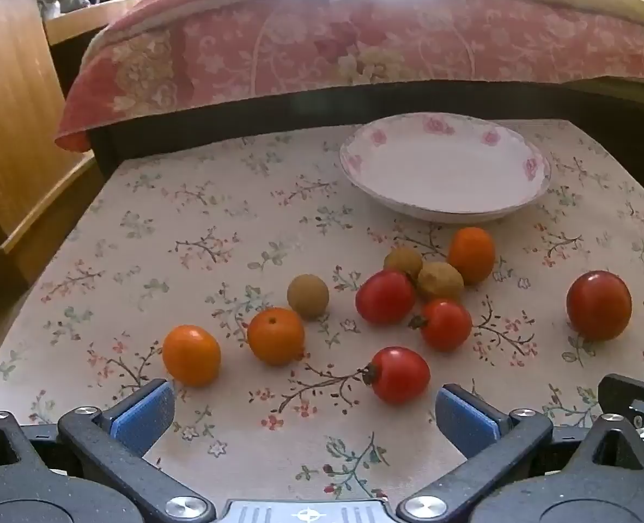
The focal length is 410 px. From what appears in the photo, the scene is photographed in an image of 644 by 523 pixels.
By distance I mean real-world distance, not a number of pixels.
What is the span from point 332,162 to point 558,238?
191 millimetres

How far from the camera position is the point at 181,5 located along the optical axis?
0.323m

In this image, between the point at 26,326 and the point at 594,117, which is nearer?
the point at 26,326

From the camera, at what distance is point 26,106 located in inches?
22.05

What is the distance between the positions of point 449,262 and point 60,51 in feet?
2.928

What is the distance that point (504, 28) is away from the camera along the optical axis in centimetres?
32.6

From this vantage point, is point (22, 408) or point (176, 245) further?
point (176, 245)

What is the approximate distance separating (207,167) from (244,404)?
245mm

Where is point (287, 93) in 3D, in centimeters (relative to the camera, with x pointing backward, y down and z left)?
(-36.4, -16.0, 3.2)

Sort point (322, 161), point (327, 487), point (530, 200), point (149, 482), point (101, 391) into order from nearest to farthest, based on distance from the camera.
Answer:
point (149, 482)
point (327, 487)
point (101, 391)
point (530, 200)
point (322, 161)

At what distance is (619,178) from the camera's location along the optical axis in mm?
290

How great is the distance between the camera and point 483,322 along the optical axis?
19.9 centimetres

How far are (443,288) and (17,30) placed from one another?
81.3cm

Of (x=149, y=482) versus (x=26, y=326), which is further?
(x=26, y=326)

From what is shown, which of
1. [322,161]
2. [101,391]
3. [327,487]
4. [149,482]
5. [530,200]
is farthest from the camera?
[322,161]

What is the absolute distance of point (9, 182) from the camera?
537 millimetres

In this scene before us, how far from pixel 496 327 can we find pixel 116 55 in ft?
1.362

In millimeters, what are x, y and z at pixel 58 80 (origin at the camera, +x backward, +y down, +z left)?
(-634, -377, 522)

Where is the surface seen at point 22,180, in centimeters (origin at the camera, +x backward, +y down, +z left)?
(-56.8, -15.5, 52.6)

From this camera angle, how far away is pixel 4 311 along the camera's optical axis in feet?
1.942

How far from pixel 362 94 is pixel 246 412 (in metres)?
0.309

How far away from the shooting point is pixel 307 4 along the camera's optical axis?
330mm

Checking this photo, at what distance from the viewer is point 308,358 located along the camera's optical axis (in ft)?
0.634
